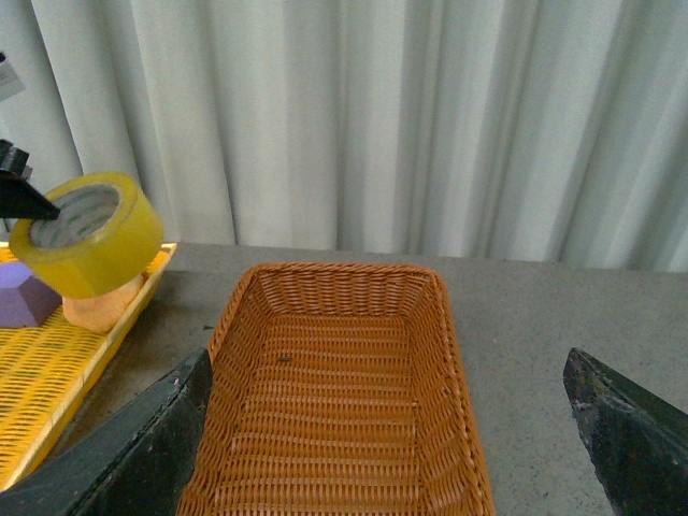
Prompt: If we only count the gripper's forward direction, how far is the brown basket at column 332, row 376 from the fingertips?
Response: about 253 millimetres

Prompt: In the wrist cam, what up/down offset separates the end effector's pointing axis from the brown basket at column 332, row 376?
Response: down by 258 millimetres

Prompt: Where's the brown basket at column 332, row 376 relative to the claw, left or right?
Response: left

